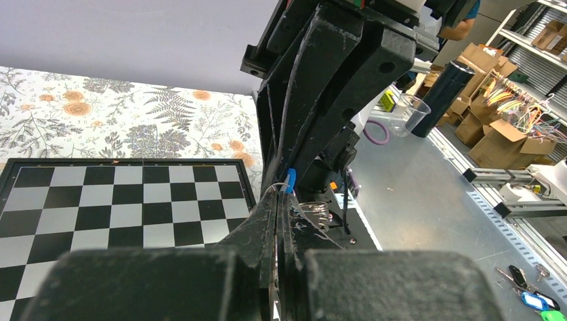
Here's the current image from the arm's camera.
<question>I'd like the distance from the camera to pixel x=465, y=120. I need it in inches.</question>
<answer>119 in</answer>
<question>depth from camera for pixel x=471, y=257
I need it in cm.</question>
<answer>53 cm</answer>
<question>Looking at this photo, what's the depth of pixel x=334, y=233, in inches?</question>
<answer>19 in</answer>
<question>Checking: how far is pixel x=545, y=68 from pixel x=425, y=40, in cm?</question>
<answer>421 cm</answer>
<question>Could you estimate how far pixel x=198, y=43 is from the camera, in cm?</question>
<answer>63 cm</answer>
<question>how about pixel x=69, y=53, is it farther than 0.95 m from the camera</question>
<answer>no</answer>
